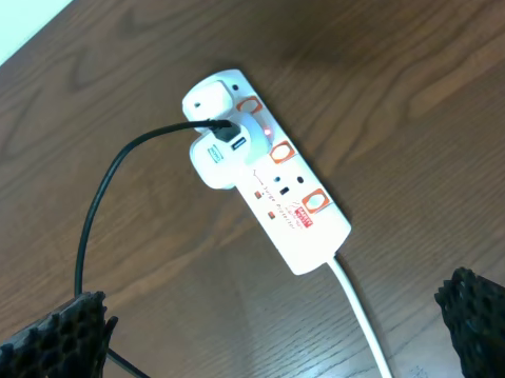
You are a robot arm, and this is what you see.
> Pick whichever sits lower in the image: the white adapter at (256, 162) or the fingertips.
The fingertips
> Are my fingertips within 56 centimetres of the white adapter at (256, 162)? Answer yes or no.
Yes
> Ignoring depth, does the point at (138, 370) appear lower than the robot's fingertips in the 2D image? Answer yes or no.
Yes
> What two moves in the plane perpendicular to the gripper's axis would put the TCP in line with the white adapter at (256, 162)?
0.6 centimetres to the left, 3.8 centimetres down
